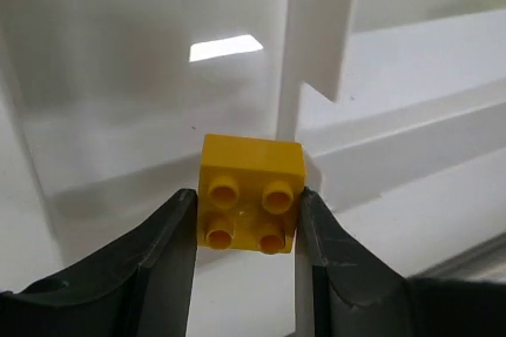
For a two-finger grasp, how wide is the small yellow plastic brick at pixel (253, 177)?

I'd estimate 3.0 cm.

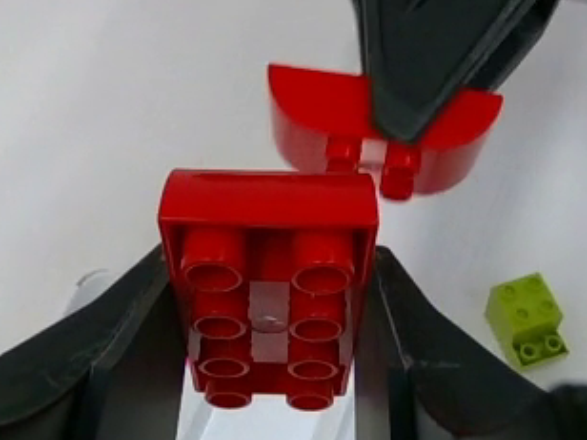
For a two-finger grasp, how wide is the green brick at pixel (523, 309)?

I'd estimate 4.2 cm.

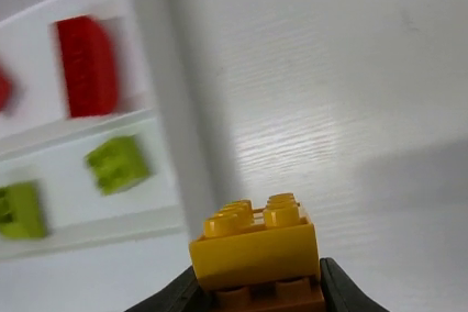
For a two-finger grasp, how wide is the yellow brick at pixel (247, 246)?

I'd estimate 3.2 cm.

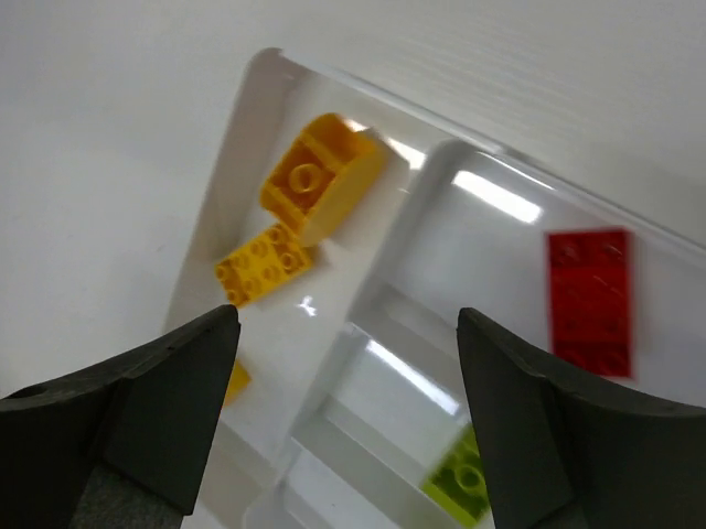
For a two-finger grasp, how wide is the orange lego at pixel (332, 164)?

I'd estimate 6.0 cm.

